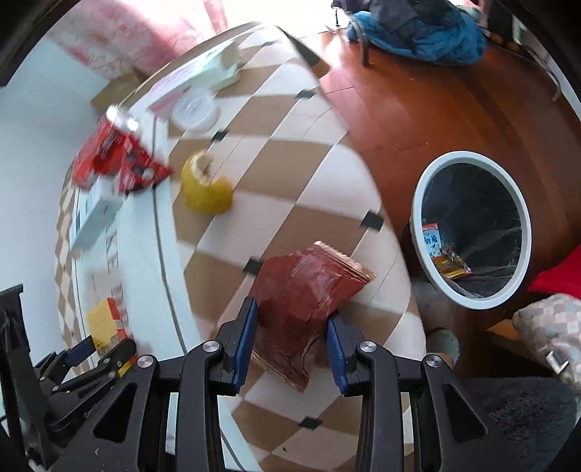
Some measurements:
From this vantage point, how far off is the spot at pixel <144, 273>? ~177 millimeters
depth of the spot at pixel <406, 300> ~124 millimeters
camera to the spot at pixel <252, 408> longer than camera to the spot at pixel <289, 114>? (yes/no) no
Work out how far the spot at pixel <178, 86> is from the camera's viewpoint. ~161 millimeters
